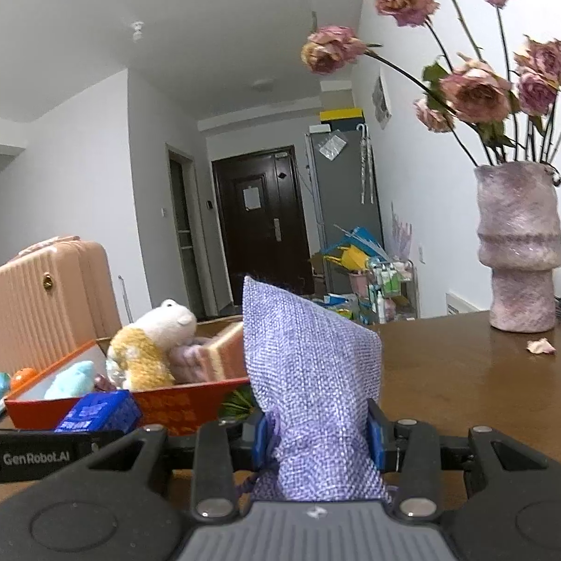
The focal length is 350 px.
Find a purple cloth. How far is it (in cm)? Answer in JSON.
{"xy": [313, 363], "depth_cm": 12.9}
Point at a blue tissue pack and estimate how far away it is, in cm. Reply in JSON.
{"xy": [96, 411], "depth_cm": 18.9}
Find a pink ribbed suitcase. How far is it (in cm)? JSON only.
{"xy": [50, 300], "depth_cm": 43.9}
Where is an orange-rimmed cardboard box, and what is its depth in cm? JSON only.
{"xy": [186, 407], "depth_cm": 25.6}
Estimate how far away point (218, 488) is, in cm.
6.3
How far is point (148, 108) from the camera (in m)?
2.538
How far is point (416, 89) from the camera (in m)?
1.240
